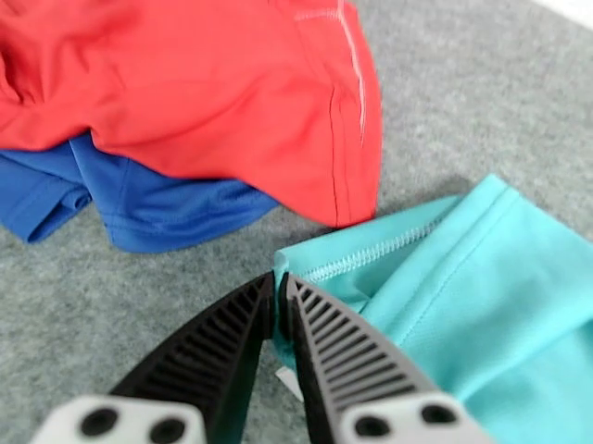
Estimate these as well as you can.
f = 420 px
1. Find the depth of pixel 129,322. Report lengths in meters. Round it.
0.18 m
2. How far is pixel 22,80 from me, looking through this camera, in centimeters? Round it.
20 cm
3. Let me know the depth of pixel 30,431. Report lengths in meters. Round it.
0.15 m
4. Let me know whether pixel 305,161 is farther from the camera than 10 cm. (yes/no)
yes
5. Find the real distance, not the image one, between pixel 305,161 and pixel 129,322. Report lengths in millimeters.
108 mm
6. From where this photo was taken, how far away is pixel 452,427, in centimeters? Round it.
7 cm
